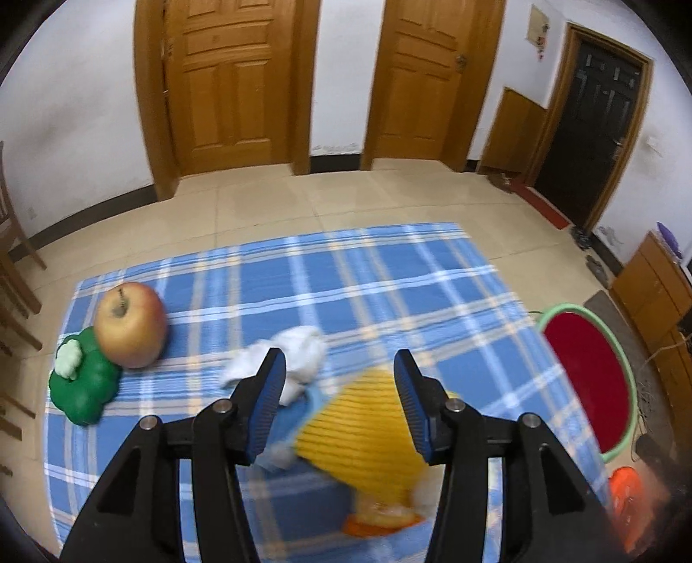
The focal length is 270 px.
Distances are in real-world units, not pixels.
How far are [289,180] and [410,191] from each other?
0.758 m

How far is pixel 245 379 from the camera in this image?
0.090m

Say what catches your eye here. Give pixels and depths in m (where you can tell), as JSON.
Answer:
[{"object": "yellow ribbed toy", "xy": [363, 433], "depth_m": 0.138}, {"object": "apple", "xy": [130, 329], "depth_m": 0.145}, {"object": "green toy", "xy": [82, 390]}, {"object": "crumpled white tissue", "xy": [303, 347], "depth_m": 0.159}, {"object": "blue plaid tablecloth", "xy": [389, 282], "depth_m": 0.266}]

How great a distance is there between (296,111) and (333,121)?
226mm

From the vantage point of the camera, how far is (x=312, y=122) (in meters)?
1.333

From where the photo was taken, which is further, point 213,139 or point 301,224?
point 213,139

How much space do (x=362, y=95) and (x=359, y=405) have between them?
1648 millimetres

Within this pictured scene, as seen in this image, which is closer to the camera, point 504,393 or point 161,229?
point 504,393

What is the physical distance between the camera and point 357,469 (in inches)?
4.77

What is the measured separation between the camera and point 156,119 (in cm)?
97.7

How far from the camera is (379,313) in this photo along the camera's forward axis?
0.782 feet

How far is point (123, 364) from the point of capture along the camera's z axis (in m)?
0.150

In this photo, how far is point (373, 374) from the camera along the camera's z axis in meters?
0.180

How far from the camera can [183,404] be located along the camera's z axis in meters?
0.161

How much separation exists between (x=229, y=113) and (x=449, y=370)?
1764 millimetres

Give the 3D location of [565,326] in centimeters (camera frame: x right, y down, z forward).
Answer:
(35.0, 6.3, 30.5)

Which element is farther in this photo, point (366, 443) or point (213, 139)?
point (213, 139)

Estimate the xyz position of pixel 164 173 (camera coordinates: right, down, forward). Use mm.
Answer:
(-1061, -671, 1211)
